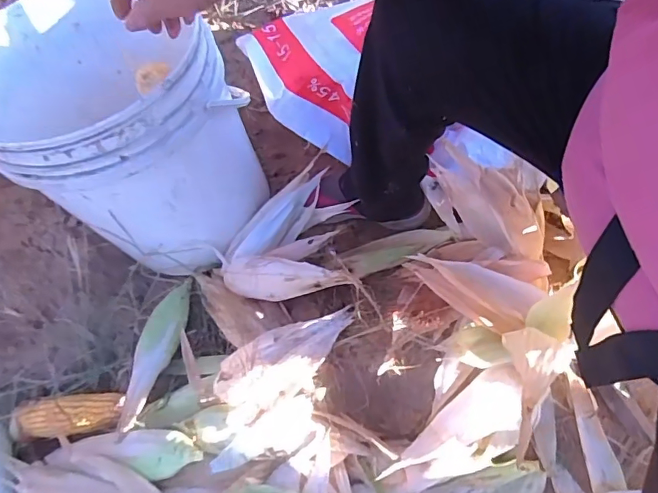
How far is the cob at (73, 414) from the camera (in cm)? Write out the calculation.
Opposite edges: (9, 425), (120, 411)
True size ≈ 16.1 cm
Size in the image = √((120 − 9)² + (425 − 411)²) = 112 px
Focal length ≈ 490 px
Depth = focal length × true size ÷ size in the image = 490 × 16.1 ÷ 112 = 70.4 cm
